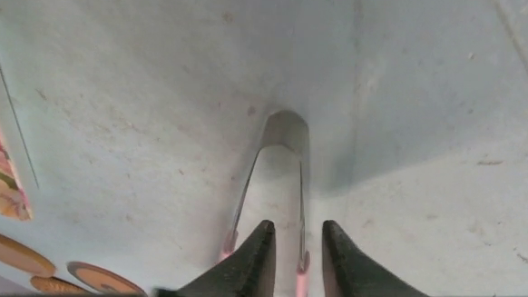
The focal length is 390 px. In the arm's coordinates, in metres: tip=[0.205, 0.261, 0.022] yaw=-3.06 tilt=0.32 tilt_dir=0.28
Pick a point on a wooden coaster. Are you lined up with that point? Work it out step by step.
Wooden coaster: at (1, 248)
Spot straight below the gripper: (311, 195)
Offset right in the picture ≈ -0.303 m
Offset up in the picture ≈ -0.202 m
Picture right, in the arm's axes = (cos(yaw), sin(yaw)) = (cos(-3.06), sin(-3.06)) = (-0.997, -0.082)
Picture up, in the arm's axes = (-sin(yaw), cos(yaw)) = (0.082, -0.997)
Move = offset right × picture right + offset up × picture up = -0.303 × (-0.997, -0.082) + (-0.202) × (0.082, -0.997) = (0.286, 0.226) m
Goal = tip + move = (0.205, 0.261) + (0.286, 0.226) = (0.491, 0.487) m
Distance to move = √(0.286² + 0.226²) = 0.365 m
Lined up (within 0.02 m)? 0.365 ≥ 0.02, so no
